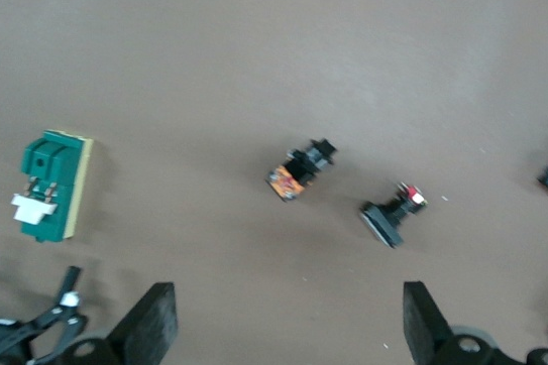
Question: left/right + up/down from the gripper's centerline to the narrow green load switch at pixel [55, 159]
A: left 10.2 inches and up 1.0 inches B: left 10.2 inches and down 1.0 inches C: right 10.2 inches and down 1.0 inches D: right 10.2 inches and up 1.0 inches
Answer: A

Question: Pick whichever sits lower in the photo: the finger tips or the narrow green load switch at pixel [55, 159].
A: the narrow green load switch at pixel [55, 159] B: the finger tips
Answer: B

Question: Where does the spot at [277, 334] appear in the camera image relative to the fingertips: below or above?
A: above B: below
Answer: B

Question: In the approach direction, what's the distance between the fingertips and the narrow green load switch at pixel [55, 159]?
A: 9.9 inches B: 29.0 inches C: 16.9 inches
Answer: A

